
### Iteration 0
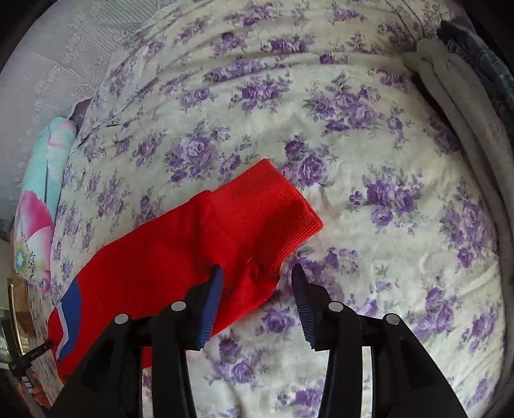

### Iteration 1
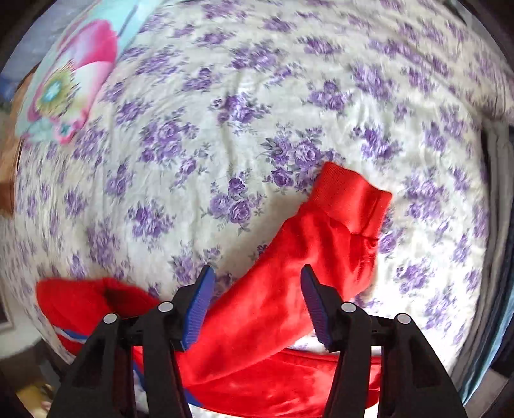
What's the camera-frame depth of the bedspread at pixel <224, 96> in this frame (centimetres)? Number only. 20.2
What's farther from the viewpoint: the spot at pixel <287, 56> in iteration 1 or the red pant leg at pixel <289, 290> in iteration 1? spot at pixel <287, 56> in iteration 1
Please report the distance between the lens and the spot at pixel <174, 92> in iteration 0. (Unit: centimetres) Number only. 21.4
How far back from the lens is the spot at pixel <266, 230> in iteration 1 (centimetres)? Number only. 18.8
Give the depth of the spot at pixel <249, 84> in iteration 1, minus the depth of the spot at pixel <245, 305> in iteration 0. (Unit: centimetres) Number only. 8.1
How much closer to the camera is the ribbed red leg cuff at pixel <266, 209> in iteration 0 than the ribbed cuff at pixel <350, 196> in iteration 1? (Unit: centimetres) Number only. 4.3
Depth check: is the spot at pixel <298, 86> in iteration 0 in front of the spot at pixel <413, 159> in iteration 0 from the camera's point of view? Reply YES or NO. NO
